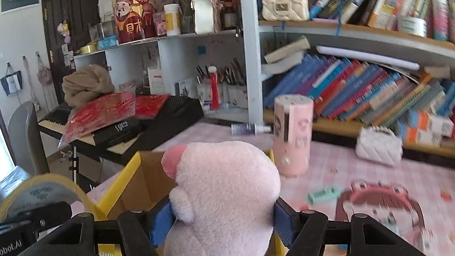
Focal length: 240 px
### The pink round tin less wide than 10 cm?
yes

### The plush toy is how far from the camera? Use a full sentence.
From the viewpoint of this photo, the plush toy is 11.5 cm away.

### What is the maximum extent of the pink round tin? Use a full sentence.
The physical length of the pink round tin comes to roughly 17.6 cm.

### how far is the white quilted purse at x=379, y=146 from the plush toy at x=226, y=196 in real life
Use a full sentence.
The straight-line distance between the plush toy and the white quilted purse is 52.5 cm.

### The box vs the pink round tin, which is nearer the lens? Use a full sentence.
In this photo, of the box and the pink round tin, the one closer to the camera is the box.

